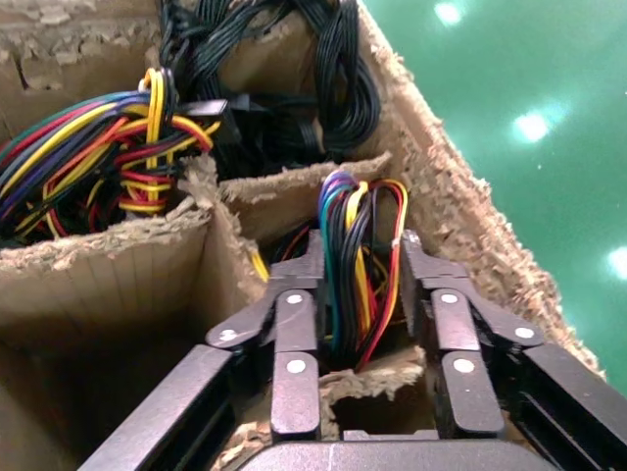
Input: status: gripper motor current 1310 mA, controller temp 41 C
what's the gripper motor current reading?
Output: 1310 mA
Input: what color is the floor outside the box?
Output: Glossy green
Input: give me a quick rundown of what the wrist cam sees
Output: A two-finger gripper is reaching into a worn cardboard box split into compartments with ragged edges. A bundle of multicolored wires sits between the fingers, with more colored wires at the left and black cables at the top. A shiny floor is visible on the right.
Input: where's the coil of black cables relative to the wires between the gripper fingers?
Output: It's behind them, in the compartment at the top of the view.
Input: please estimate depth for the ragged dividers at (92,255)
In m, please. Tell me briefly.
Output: I'd estimate 0.153 m.
